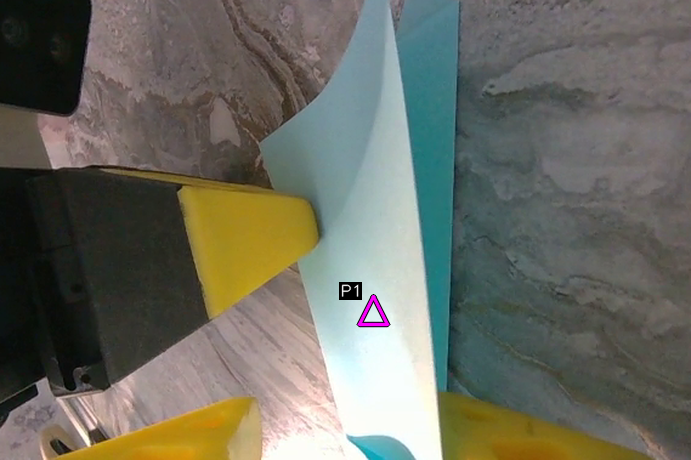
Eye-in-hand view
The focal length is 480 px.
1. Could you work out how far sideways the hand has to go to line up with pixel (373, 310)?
0.4 inches right.
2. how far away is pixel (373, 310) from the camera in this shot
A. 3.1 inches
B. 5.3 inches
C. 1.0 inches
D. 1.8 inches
B. 5.3 inches
